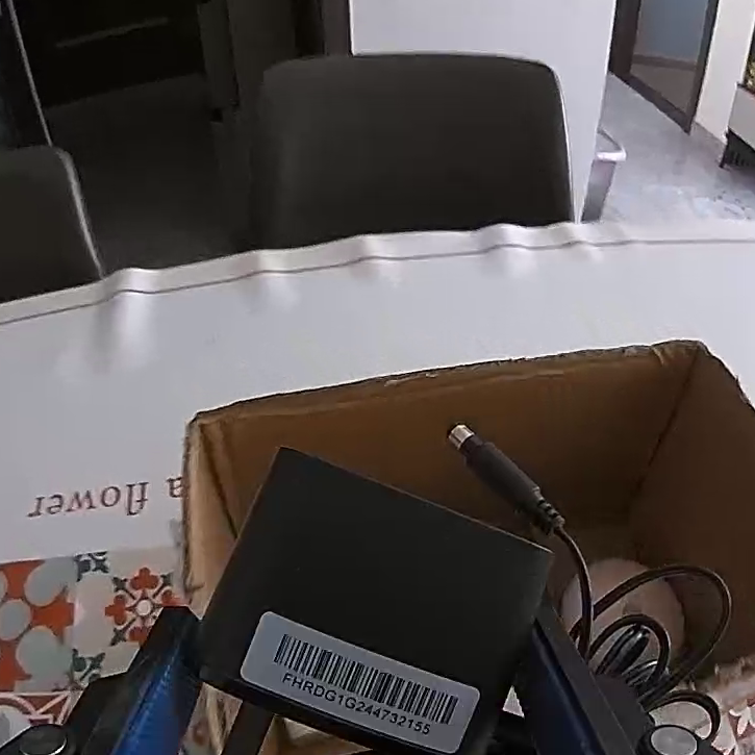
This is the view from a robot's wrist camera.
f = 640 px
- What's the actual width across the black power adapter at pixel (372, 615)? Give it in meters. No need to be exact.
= 0.05
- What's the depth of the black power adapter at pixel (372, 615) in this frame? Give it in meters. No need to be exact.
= 0.10
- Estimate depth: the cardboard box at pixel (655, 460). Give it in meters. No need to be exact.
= 0.32
